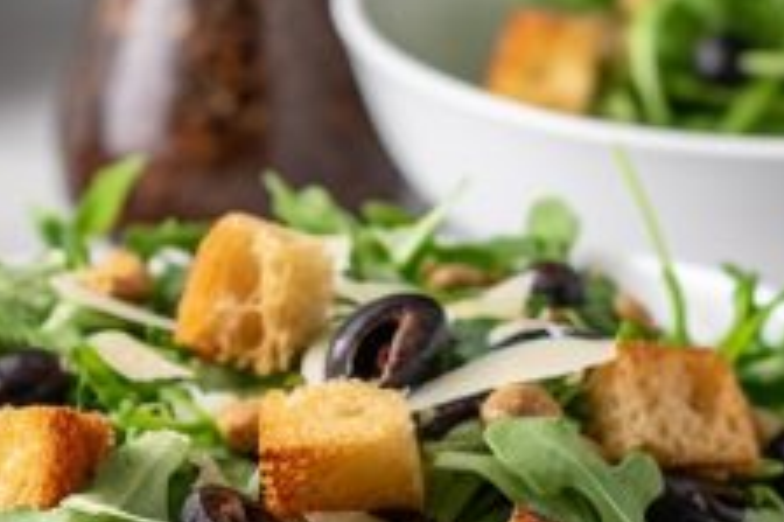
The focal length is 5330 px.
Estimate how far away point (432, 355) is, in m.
0.762
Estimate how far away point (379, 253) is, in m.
0.826
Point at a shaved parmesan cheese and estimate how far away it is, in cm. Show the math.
Pixel: (516, 369)
Endpoints: (411, 397), (614, 341)
Size in the image = √((614 − 411)² + (397 − 341)²) = 211 px
Real size ≈ 3.0 cm
Depth = focal length × real size ÷ size in the image = 5330 × 3.0 ÷ 211 = 75.8 cm
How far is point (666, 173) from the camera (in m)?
0.930
